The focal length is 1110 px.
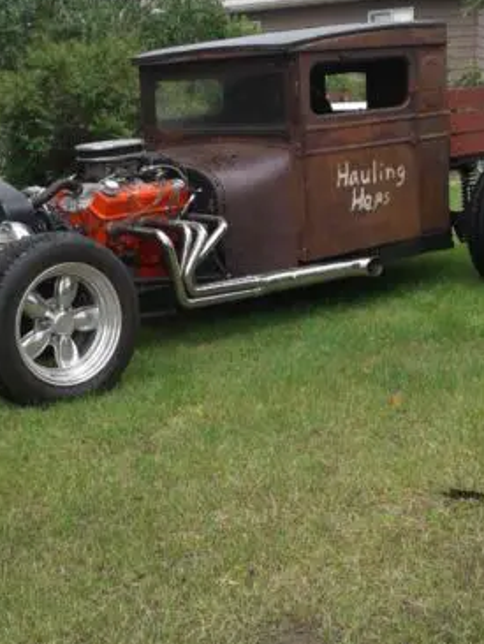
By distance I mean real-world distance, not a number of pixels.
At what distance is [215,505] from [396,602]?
832 mm

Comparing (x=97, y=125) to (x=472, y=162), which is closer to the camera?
(x=472, y=162)

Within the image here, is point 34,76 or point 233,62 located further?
point 34,76

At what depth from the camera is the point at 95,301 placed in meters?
4.97

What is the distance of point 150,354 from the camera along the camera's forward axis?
5684 mm

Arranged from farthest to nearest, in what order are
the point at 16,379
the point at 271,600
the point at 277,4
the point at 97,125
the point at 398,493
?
the point at 277,4, the point at 97,125, the point at 16,379, the point at 398,493, the point at 271,600

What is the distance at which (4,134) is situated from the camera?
1132 cm

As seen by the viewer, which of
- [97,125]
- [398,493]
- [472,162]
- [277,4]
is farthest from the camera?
[277,4]

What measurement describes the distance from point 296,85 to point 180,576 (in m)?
3.46

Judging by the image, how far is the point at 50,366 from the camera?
16.4ft

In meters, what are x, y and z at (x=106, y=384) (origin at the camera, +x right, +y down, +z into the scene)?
(-0.60, 0.28, 4.93)

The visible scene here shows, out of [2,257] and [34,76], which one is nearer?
[2,257]

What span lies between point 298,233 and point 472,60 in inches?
646

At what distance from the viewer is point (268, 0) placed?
2131 centimetres

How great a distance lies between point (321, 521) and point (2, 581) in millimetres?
991

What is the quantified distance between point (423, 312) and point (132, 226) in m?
1.84

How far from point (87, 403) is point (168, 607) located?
1877 mm

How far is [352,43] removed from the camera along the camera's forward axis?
6128mm

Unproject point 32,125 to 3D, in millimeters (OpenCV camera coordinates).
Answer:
(-2146, -2011, 11207)

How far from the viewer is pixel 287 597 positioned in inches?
119

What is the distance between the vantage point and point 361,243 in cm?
634

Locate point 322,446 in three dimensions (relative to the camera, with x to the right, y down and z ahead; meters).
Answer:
(0.30, 0.46, 4.15)

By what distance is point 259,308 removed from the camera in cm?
668
